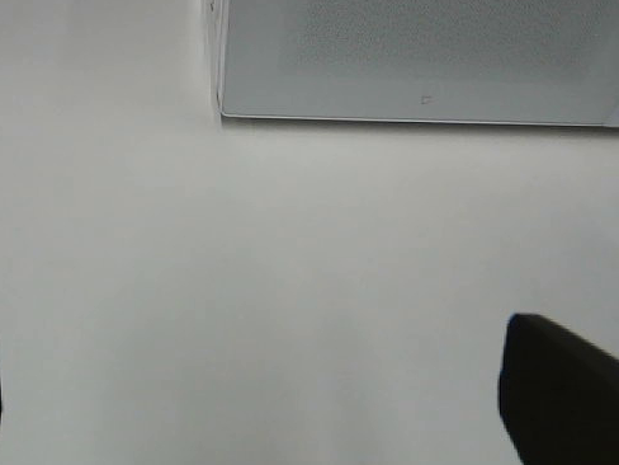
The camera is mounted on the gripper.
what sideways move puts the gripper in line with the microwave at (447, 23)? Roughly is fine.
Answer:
15 cm to the right.
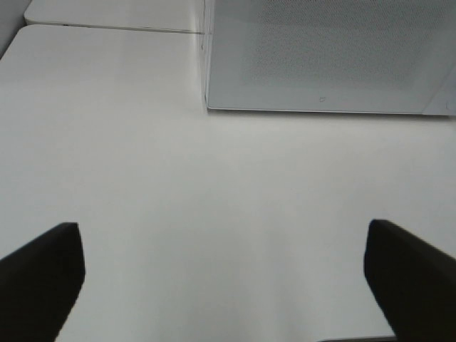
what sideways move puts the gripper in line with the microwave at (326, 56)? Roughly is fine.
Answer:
14 cm to the right.
